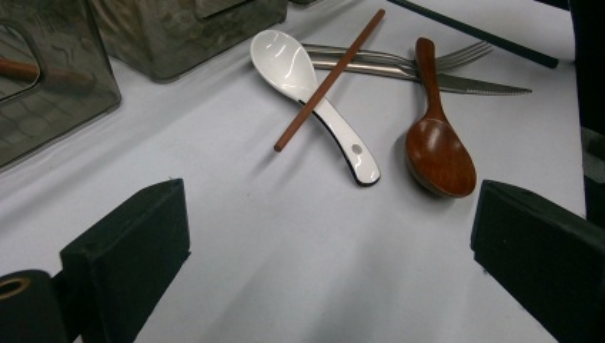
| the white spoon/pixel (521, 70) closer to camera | The white spoon. |
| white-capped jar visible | N. |
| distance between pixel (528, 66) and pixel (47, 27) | 37.1 cm. |
